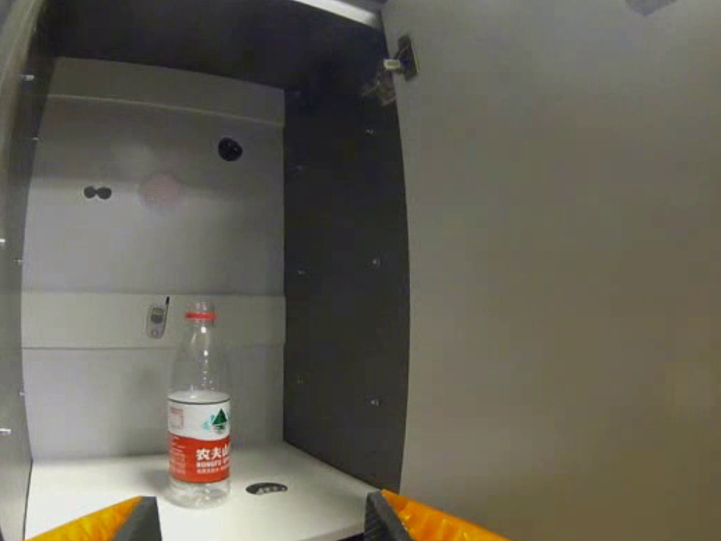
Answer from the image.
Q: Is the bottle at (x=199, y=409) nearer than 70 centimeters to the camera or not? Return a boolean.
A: true
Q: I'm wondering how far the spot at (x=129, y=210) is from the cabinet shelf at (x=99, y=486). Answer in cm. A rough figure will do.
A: The distance is about 39 centimeters.
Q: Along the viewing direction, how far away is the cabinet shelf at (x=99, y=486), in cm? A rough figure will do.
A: Depth: 37 centimeters.
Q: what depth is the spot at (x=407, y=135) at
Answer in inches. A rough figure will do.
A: It's 16 inches away.
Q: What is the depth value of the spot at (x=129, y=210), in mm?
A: 511 millimeters from the camera.
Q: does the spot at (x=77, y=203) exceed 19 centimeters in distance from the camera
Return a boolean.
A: true
